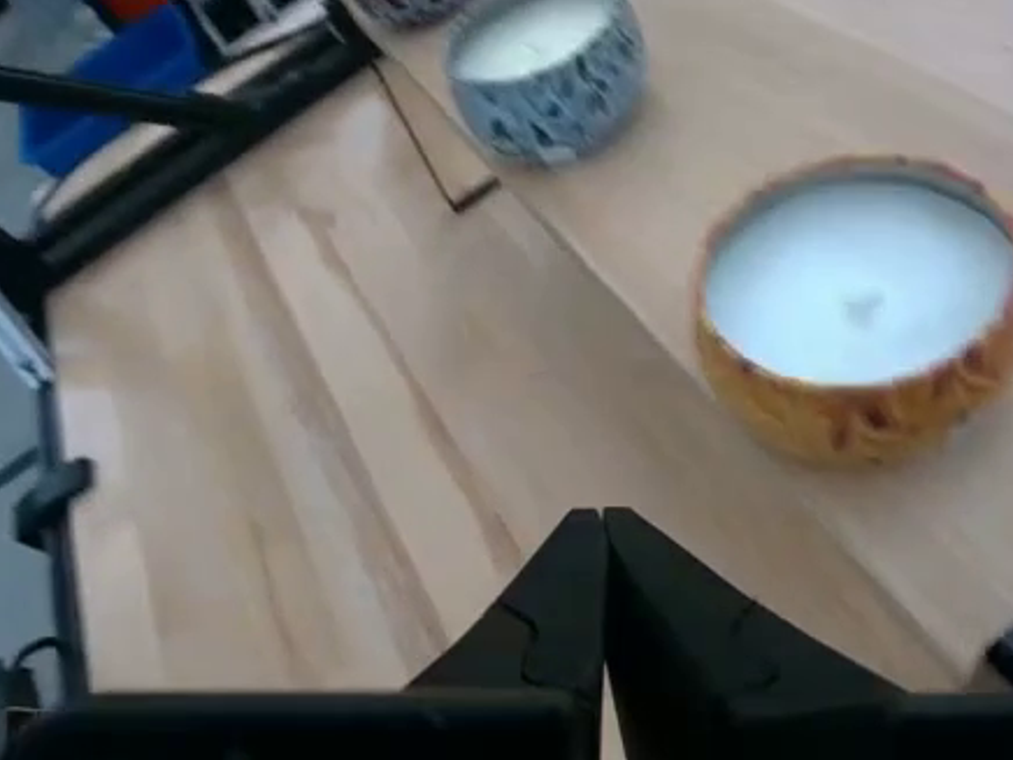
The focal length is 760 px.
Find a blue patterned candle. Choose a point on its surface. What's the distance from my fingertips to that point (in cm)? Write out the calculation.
Where the fingertips would meet: at (597, 539), depth ≈ 10.9 cm
Blue patterned candle: at (549, 42), depth ≈ 22.9 cm
Ahead = object depth − fingertip depth = 22.9 − 10.9 = 12.0 cm
Right of the fingertips ≈ -0.3 cm
Down from the fingertips ≈ -13.1 cm
Straight-line distance = √(ahead² + right² + down²) = √(12.0² + (-0.3)² + (-13.1)²) = 17.8 cm
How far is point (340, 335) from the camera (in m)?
0.469
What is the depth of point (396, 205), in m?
0.519
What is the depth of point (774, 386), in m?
0.130
